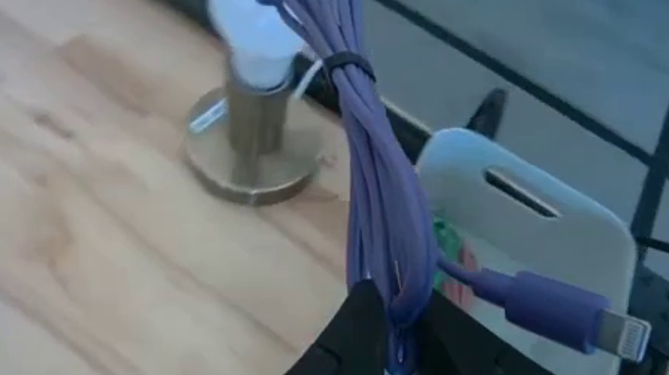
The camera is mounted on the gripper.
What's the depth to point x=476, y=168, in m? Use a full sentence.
In camera coordinates, point x=476, y=168 has a depth of 0.312 m.
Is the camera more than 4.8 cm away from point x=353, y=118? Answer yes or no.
Yes
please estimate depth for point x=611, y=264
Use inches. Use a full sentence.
Along the camera's viewing axis, point x=611, y=264 is 11.2 in out.
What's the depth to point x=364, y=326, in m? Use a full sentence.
Point x=364, y=326 is at a depth of 0.080 m.
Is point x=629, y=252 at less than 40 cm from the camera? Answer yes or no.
Yes
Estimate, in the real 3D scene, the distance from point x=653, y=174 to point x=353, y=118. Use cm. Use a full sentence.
Measured point to point, point x=653, y=174 and point x=353, y=118 are 199.3 cm apart.
